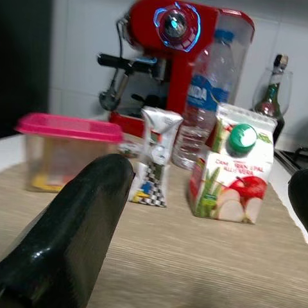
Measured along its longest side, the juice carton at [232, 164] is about 12.0 centimetres.
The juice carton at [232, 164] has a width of 8.0 centimetres.
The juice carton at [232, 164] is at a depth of 26.7 centimetres.
